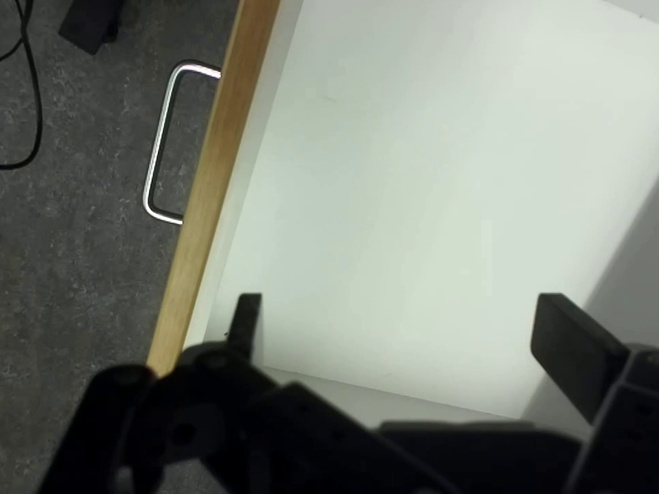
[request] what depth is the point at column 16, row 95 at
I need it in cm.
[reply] Around 97 centimetres.
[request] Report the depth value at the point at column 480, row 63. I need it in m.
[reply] Somewhere near 0.39 metres.
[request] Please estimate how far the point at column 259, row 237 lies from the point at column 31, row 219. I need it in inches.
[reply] 35 inches or so.
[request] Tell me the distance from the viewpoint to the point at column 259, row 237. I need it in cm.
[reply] That's 42 centimetres.
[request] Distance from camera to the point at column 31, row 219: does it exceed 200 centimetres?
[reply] No
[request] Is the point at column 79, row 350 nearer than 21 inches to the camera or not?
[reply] No
